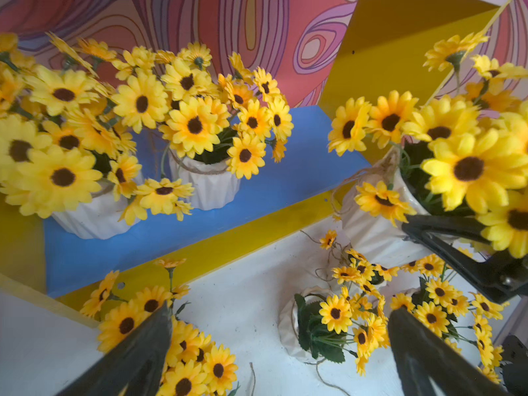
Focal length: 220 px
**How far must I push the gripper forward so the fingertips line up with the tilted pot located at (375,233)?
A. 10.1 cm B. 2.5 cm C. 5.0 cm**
A. 10.1 cm

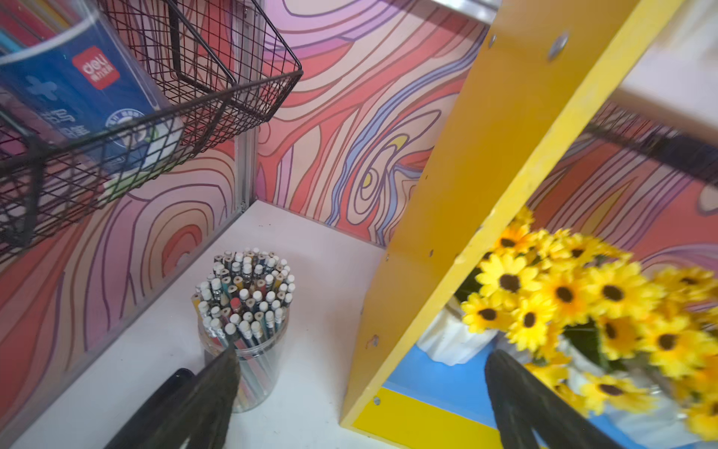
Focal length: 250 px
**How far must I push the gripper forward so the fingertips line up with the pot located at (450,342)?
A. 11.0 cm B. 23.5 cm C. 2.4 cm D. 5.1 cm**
A. 11.0 cm

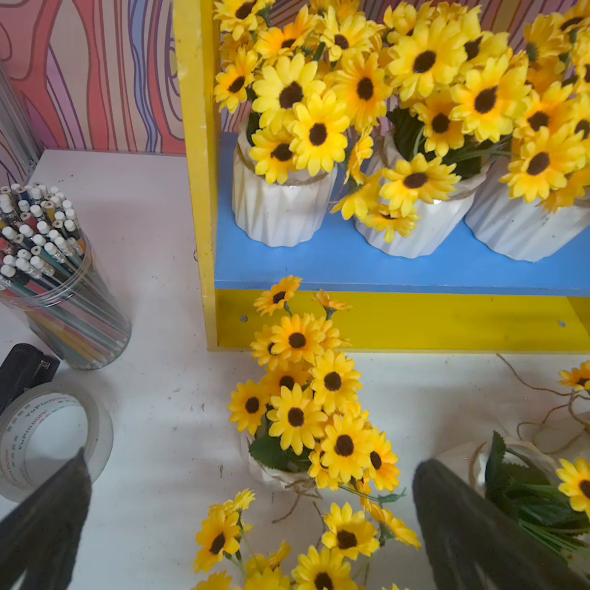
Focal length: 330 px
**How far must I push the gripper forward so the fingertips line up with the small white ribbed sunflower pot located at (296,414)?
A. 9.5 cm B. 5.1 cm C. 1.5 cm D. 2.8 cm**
A. 9.5 cm

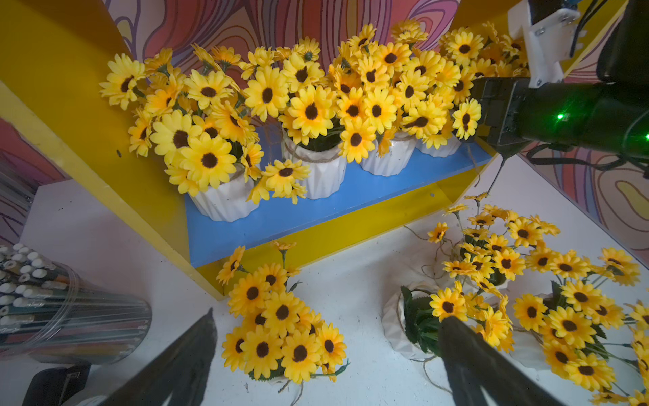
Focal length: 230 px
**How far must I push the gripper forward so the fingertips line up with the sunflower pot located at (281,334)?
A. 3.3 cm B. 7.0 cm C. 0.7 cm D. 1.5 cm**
B. 7.0 cm

